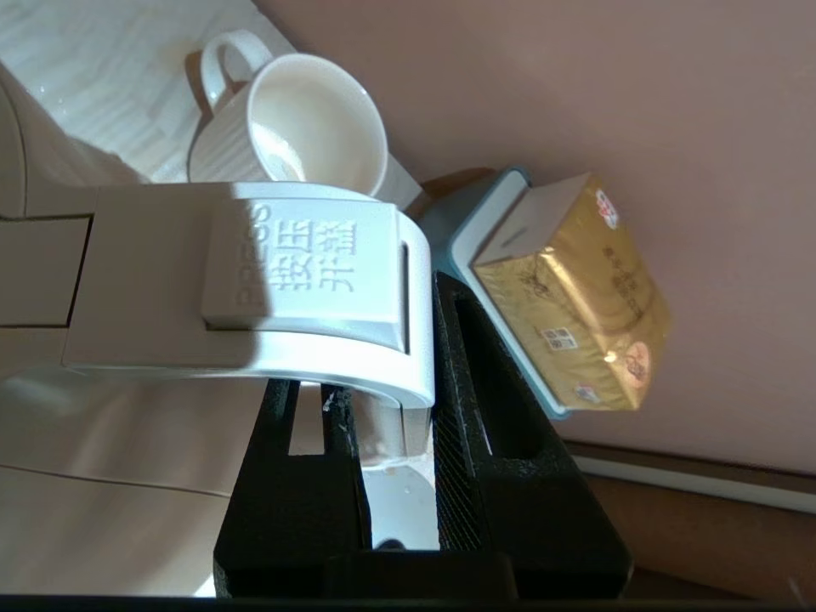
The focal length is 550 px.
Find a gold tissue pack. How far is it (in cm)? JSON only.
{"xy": [573, 292], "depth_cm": 32.8}
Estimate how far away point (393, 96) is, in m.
0.41
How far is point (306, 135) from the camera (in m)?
0.35
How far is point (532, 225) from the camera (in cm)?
35.1
